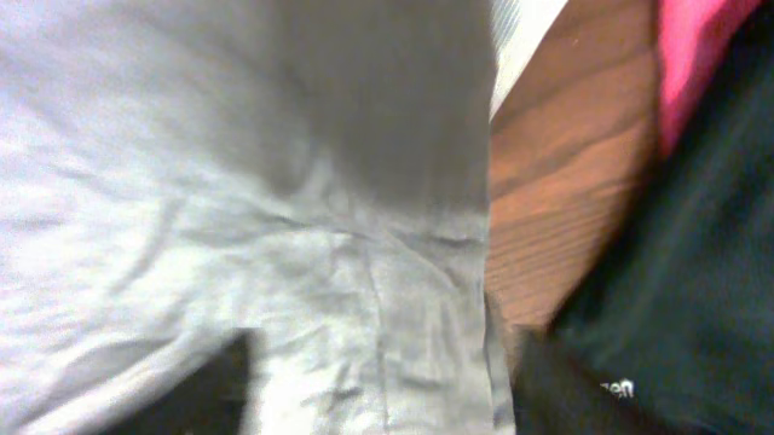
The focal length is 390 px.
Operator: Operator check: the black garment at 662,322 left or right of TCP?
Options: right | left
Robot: right
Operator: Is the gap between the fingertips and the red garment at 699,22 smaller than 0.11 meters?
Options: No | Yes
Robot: No
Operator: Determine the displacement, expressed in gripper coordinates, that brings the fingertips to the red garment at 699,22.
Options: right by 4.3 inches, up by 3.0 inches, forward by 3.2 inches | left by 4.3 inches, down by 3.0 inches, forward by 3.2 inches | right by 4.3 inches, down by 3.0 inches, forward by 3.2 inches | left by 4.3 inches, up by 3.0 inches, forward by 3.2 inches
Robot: right by 4.3 inches, up by 3.0 inches, forward by 3.2 inches
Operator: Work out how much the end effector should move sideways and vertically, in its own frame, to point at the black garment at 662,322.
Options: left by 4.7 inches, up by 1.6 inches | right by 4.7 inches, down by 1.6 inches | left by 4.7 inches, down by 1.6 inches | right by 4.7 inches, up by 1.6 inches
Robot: right by 4.7 inches, down by 1.6 inches
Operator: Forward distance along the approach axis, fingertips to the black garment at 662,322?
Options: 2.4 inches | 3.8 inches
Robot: 2.4 inches
